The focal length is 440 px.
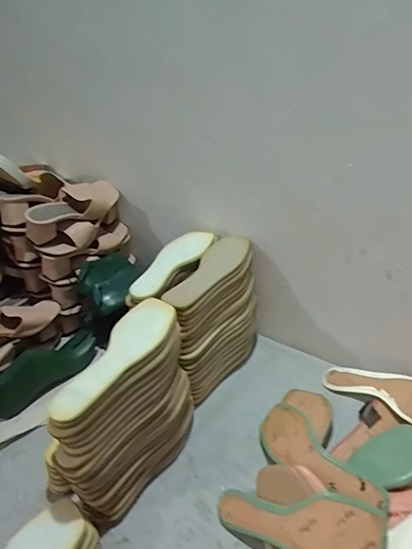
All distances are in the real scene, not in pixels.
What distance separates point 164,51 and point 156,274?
1.291 ft

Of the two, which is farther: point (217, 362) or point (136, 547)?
point (217, 362)

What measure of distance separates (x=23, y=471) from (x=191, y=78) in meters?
0.692

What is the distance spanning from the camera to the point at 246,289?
0.864 meters

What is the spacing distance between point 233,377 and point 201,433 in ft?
0.494

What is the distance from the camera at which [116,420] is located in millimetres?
613

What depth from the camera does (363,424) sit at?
757 millimetres

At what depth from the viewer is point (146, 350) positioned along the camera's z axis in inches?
24.34

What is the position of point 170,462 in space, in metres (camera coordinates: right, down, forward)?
(-0.060, 0.317, 0.738)

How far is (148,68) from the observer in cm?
57.0

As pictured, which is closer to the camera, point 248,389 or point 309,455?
point 309,455

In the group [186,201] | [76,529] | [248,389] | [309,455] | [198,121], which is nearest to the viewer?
[76,529]

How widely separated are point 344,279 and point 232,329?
233 mm

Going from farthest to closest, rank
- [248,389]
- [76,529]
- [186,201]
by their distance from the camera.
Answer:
[186,201] > [248,389] > [76,529]

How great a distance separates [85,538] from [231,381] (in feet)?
1.285

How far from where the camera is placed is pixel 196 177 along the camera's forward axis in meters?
0.904

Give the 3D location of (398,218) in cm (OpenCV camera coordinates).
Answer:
(29.9, -8.7, 68.4)

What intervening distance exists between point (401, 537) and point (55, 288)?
79.3cm

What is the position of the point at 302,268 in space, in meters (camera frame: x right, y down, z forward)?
(0.188, -0.012, 0.852)

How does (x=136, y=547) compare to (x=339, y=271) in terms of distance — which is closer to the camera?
(x=136, y=547)

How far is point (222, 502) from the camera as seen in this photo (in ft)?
2.148

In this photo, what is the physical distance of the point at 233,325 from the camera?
2.845 feet

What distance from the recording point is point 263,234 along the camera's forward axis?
2.772ft
